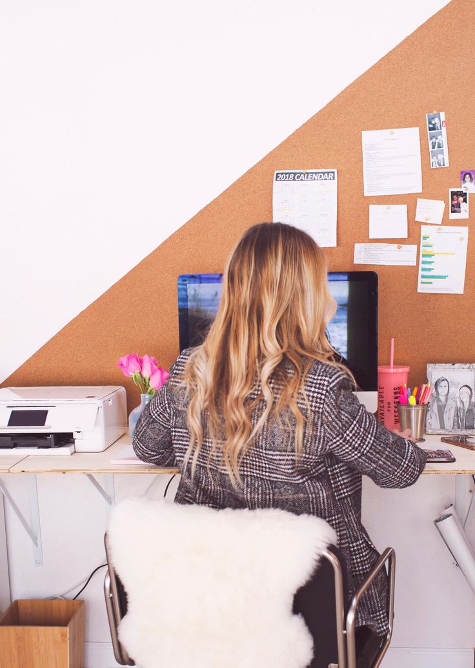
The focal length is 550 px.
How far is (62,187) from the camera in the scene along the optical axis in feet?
6.80

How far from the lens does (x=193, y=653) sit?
3.18 ft

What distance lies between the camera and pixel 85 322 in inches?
82.6

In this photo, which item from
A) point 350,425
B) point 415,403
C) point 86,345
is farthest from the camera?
point 86,345

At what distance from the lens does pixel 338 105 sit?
1.95m

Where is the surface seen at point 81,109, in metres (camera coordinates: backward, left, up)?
(-2.04, 0.57, 0.82)

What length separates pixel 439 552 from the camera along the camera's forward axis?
2.03 meters

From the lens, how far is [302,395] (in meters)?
1.11

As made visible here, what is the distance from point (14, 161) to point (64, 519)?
138cm

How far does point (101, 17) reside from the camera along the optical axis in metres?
1.99

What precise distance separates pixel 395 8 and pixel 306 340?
141 centimetres

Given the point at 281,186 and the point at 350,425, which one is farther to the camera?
the point at 281,186

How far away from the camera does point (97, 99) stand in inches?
79.9

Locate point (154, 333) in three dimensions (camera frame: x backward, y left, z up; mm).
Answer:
(-2072, 310, 4)

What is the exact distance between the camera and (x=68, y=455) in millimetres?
1696

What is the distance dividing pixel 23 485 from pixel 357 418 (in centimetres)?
154

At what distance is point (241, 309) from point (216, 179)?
97 centimetres

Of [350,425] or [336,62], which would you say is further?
[336,62]

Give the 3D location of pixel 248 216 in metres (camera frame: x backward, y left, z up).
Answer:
(-2.01, -0.04, 0.43)

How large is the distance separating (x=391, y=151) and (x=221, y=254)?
0.70 m

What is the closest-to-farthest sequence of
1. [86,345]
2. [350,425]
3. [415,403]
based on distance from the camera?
[350,425] → [415,403] → [86,345]

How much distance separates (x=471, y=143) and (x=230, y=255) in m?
1.17

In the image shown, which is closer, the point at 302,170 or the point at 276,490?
the point at 276,490
